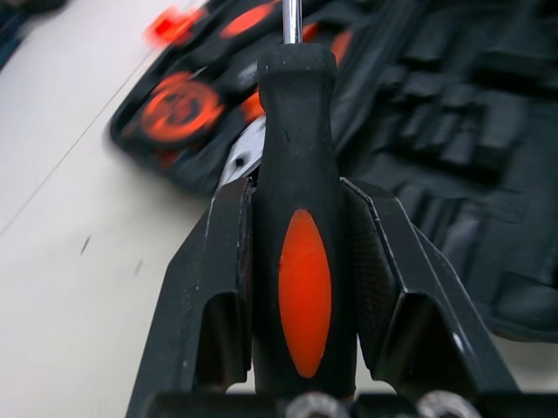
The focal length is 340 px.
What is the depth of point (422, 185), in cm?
20.6
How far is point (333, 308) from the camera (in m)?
0.068
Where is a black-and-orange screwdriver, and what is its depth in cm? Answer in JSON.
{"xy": [301, 218], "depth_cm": 7.2}
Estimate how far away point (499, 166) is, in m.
0.203
